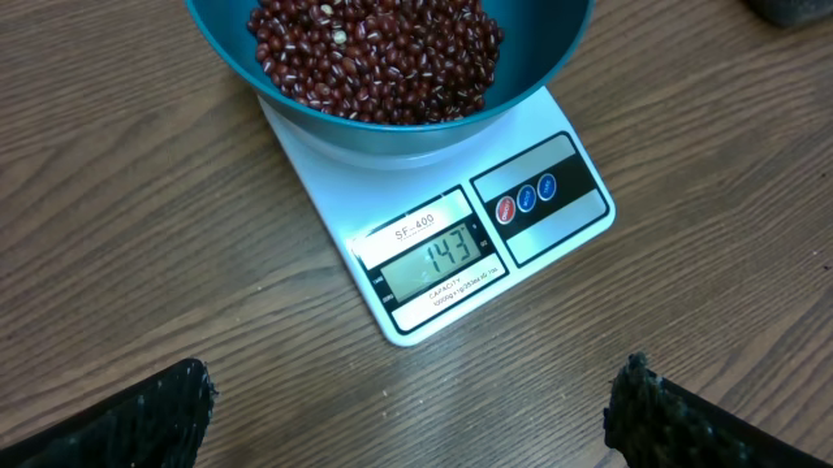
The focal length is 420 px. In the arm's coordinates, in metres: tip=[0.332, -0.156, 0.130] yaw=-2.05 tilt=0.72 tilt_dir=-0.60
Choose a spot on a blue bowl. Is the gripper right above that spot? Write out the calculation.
Blue bowl: at (542, 24)
Spot straight below the gripper: (390, 364)
Gap right in the image ≈ 0.068 m
Gap up in the image ≈ 0.160 m
Image right, in the arm's axes = (cos(yaw), sin(yaw)) = (cos(-2.05), sin(-2.05)) = (-0.461, -0.887)
Image up, in the arm's axes = (-sin(yaw), cos(yaw)) = (0.887, -0.461)
Move = gap right × image right + gap up × image up = 0.068 × (-0.461, -0.887) + 0.160 × (0.887, -0.461) = (0.111, -0.134) m
New position = tip + move = (0.332, -0.156) + (0.111, -0.134) = (0.443, -0.290) m
Length of the move = √(0.111² + (-0.134)²) = 0.174 m
Lined up (within 0.02 m)? 0.174 ≥ 0.02, so no
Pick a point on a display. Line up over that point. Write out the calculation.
Display: at (447, 252)
Spot straight below the gripper: (390, 364)
Gap right in the image ≈ 0.029 m
Gap up in the image ≈ 0.058 m
Image right, in the arm's axes = (cos(yaw), sin(yaw)) = (cos(-2.05), sin(-2.05)) = (-0.461, -0.887)
Image up, in the arm's axes = (-sin(yaw), cos(yaw)) = (0.887, -0.461)
Move = gap right × image right + gap up × image up = 0.029 × (-0.461, -0.887) + 0.058 × (0.887, -0.461) = (0.038, -0.052) m
New position = tip + move = (0.332, -0.156) + (0.038, -0.052) = (0.370, -0.208) m
Length of the move = √(0.038² + (-0.052)²) = 0.064 m
Already lined up (within 0.02 m)? 0.064 ≥ 0.02, so no
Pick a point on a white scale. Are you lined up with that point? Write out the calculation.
White scale: at (456, 219)
Spot straight below the gripper: (390, 364)
Gap right in the image ≈ 0.033 m
Gap up in the image ≈ 0.076 m
Image right, in the arm's axes = (cos(yaw), sin(yaw)) = (cos(-2.05), sin(-2.05)) = (-0.461, -0.887)
Image up, in the arm's axes = (-sin(yaw), cos(yaw)) = (0.887, -0.461)
Move = gap right × image right + gap up × image up = 0.033 × (-0.461, -0.887) + 0.076 × (0.887, -0.461) = (0.052, -0.064) m
New position = tip + move = (0.332, -0.156) + (0.052, -0.064) = (0.384, -0.220) m
Length of the move = √(0.052² + (-0.064)²) = 0.082 m
Lined up (within 0.02 m)? 0.082 ≥ 0.02, so no
